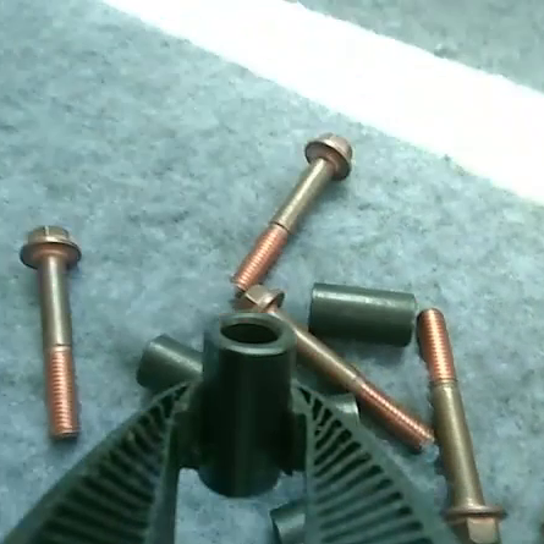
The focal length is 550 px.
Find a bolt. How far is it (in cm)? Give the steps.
Position in the image: (50, 251)
Opposite edges: (50, 226), (50, 433)
Apparent span = 433 - 226 = 207 px
Actual span ≈ 7.3 cm
Depth = focal length * actual span / apparent span = 550 * 7.3 / 207 = 19.4 cm
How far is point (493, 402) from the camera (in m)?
0.18
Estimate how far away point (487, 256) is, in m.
0.21
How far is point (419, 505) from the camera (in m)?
0.09
